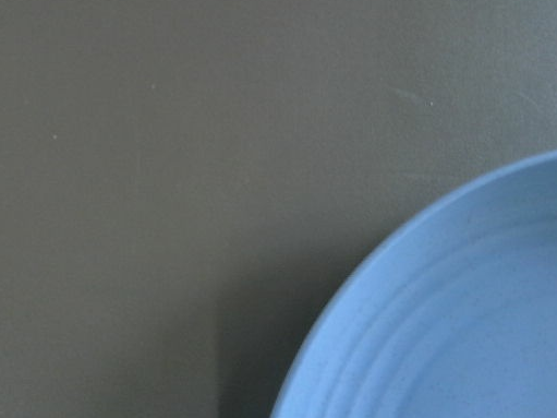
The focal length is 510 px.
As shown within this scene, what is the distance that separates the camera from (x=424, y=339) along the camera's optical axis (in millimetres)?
165

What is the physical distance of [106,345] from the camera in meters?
0.158

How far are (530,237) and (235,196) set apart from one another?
0.316ft

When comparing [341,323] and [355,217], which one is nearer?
[341,323]

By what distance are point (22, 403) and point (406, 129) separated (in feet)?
0.499

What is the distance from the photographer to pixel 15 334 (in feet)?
0.509

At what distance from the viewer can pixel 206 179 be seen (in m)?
0.165

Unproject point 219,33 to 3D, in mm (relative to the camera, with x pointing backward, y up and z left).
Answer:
(-168, 58, 20)

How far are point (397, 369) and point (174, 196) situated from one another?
9.0 cm

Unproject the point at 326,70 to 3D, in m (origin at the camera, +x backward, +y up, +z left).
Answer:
(-0.171, 0.046, -0.016)

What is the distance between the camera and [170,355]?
0.527ft

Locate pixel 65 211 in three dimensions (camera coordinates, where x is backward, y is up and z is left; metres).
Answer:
(-0.159, -0.001, 0.068)

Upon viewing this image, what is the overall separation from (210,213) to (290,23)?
0.226 feet

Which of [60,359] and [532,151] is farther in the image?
[532,151]

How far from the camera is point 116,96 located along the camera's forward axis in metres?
0.163

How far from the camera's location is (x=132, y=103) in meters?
0.163

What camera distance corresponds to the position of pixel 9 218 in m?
0.157

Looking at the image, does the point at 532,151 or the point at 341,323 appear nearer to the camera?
the point at 341,323

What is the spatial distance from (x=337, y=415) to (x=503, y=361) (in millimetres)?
59

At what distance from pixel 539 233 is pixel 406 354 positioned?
0.058 m

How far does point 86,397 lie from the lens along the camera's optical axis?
0.514 feet
